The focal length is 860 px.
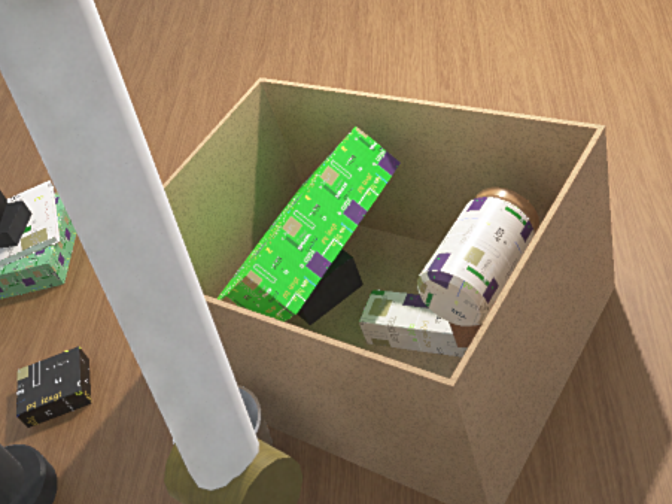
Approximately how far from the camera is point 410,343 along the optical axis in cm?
93.2

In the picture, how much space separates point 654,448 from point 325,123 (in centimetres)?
48.1

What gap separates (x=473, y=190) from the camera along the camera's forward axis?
93.2 centimetres

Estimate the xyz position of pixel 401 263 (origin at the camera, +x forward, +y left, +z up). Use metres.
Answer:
(1.035, -0.078, -0.014)

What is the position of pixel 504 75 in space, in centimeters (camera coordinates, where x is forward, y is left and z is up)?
(123.7, -23.8, 24.9)

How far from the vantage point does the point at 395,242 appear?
1061mm

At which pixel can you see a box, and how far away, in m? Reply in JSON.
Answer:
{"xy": [52, 386], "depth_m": 1.011}

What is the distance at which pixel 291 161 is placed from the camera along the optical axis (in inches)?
42.17

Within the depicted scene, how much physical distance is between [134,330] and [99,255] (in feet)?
0.203

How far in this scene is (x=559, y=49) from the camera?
124.2 centimetres

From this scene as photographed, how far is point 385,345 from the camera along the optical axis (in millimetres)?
952

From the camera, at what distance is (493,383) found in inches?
27.61

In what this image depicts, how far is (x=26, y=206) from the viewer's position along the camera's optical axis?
3.956ft
